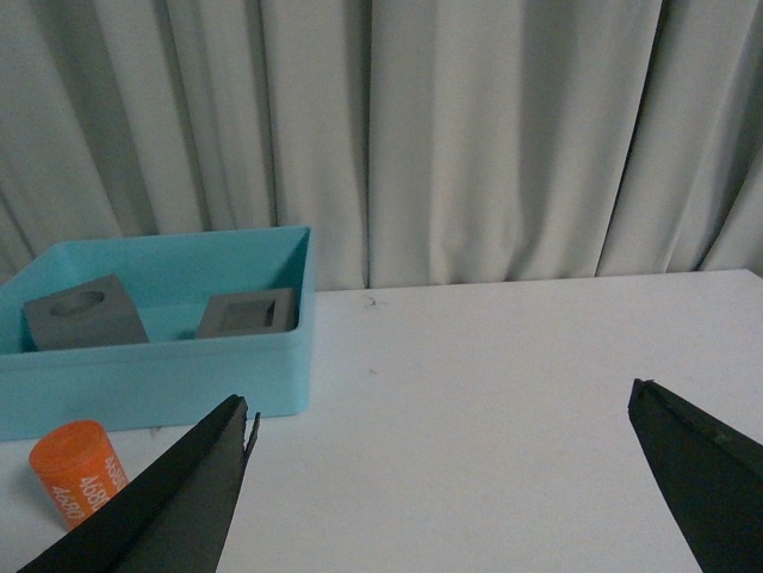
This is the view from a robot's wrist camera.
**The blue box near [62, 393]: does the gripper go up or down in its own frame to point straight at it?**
down

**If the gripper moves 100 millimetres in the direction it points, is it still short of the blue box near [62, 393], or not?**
yes

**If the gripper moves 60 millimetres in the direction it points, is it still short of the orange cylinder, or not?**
yes

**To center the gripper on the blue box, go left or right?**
left

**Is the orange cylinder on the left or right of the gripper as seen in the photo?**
left

